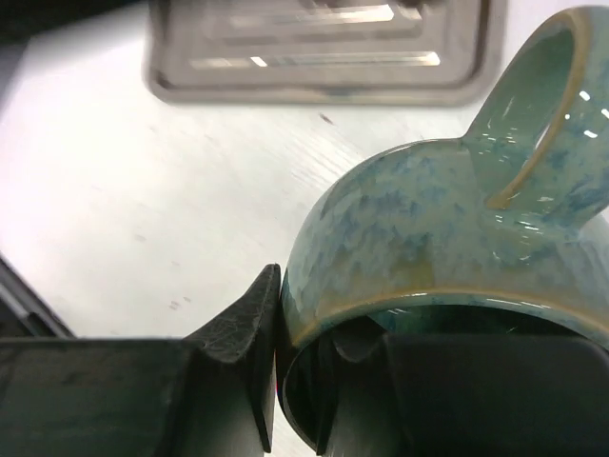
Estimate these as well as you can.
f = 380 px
camera distance: the point at (x=517, y=149) less than the point at (x=137, y=67)?
Answer: Yes
what is distance of the point at (x=262, y=327) to the camera
Use millimeters.
Answer: 83 mm
Is a mug visible?
Answer: Yes
